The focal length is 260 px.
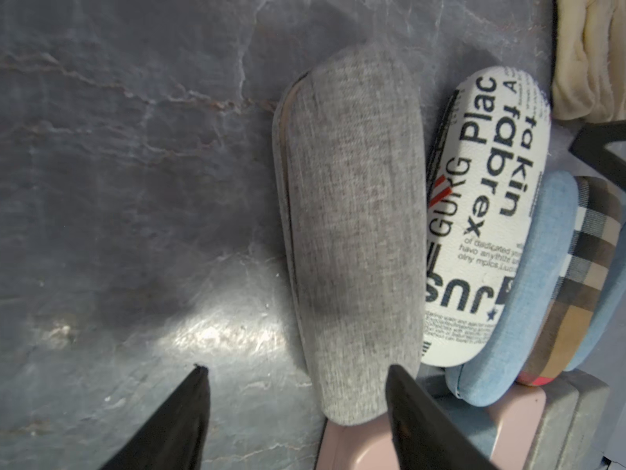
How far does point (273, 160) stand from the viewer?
0.385 ft

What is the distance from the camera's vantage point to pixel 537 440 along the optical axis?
245 mm

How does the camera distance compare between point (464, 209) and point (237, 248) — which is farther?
point (464, 209)

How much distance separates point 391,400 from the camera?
0.085 metres

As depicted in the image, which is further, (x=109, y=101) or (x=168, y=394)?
(x=168, y=394)

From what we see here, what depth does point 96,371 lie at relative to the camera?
0.329ft

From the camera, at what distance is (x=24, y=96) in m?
0.075

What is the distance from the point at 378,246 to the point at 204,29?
0.103 metres

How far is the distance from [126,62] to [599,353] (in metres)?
0.563

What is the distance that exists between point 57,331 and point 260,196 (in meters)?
0.092

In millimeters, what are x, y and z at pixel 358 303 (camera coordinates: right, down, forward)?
(19, 27, 115)

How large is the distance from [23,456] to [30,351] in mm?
42

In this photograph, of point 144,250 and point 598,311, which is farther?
point 598,311

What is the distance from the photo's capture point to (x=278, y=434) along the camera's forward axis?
152mm

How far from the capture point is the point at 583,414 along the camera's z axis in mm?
286

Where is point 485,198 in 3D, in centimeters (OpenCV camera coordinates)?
(8.5, -1.7, 13.9)

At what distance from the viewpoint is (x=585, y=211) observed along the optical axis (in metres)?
0.199

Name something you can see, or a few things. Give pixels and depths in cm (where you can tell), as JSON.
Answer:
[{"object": "oval glasses case", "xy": [353, 227]}, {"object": "dark marbled tabletop", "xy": [76, 162], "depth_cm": 8.4}, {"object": "white newsprint-patterned case", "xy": [482, 195], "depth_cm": 13.9}]
